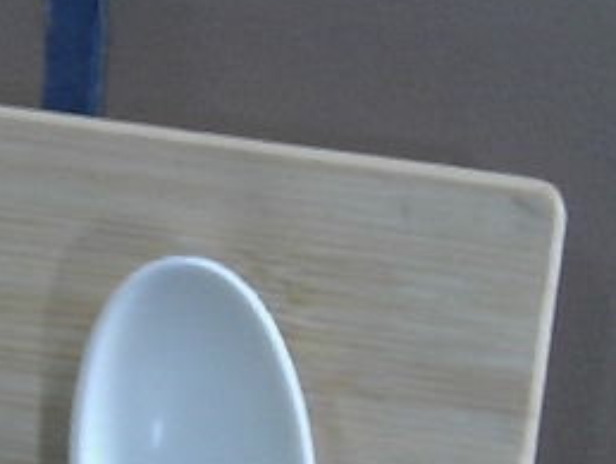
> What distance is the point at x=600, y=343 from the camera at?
181 mm
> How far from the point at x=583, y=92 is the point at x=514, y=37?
14 mm
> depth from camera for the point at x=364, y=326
161 mm
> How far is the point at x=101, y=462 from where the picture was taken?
147 mm
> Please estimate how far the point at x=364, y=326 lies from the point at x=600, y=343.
42 mm
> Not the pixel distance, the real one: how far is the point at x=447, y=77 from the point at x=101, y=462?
81 mm
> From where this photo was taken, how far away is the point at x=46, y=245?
156 mm
